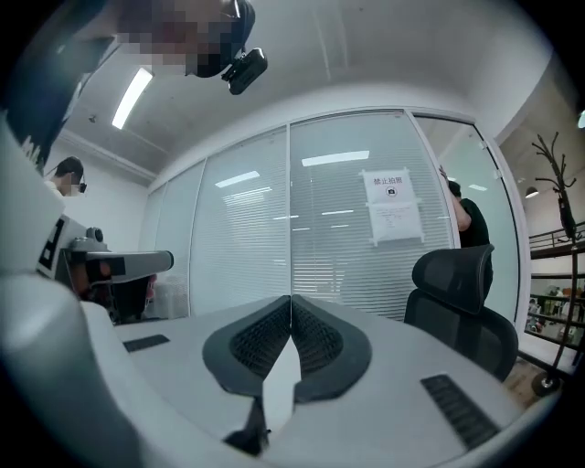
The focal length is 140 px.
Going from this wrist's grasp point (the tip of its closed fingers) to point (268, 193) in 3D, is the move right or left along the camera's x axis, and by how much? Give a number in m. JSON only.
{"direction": "left", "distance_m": 0.176}

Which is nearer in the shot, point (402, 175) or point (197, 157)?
point (402, 175)

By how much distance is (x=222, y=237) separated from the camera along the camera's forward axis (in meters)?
1.078

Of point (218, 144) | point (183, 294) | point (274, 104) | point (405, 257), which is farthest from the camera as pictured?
point (218, 144)

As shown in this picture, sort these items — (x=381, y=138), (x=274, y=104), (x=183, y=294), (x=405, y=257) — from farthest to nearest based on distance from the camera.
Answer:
(x=274, y=104) → (x=183, y=294) → (x=381, y=138) → (x=405, y=257)

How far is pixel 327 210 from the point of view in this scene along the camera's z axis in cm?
83.5

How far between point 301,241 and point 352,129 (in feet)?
3.104

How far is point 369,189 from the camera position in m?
0.761

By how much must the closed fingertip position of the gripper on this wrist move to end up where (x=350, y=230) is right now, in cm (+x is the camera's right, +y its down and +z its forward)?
(34.3, -4.9, 66.0)

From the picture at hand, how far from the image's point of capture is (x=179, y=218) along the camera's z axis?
1.383 meters

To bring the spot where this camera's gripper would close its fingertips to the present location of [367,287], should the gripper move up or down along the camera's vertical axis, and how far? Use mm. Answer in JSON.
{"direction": "down", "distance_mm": 263}

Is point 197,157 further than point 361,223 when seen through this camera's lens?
Yes

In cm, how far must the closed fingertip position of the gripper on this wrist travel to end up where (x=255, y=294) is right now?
90.2

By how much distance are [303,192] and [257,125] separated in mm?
1047

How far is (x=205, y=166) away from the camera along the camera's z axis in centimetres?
140.8

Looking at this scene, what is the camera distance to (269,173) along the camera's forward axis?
1049mm

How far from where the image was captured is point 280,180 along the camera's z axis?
3.276 feet

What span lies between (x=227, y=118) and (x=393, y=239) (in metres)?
2.399

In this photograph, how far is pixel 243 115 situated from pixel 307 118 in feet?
3.222

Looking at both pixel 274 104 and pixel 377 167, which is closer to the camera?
pixel 377 167

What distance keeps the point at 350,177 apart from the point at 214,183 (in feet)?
4.157

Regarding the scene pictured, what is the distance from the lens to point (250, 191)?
1.071 meters

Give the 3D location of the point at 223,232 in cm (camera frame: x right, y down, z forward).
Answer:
(-57.9, 2.1, 108.4)

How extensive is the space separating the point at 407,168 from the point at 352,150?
1.281 ft

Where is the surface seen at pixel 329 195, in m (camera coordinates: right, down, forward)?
(0.235, -0.223, 0.849)

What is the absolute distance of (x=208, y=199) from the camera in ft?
4.078

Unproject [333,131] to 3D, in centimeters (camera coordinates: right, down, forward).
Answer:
(32.0, -78.3, 93.2)
